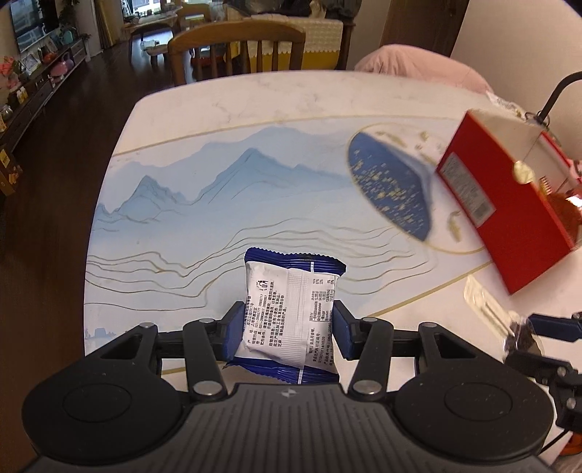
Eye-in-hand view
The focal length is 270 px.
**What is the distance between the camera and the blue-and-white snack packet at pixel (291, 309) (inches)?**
5.6 in.

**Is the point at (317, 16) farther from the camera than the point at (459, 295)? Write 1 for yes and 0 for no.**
1

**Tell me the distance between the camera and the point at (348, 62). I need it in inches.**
70.8 in.

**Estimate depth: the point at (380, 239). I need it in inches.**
10.6 in.

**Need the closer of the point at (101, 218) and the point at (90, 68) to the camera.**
The point at (101, 218).

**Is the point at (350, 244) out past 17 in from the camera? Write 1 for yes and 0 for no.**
0

